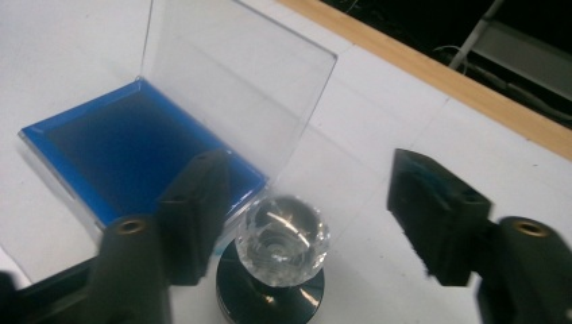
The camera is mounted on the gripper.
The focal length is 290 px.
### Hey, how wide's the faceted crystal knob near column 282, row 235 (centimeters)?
3.2cm.

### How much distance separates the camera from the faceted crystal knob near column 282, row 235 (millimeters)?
102mm.

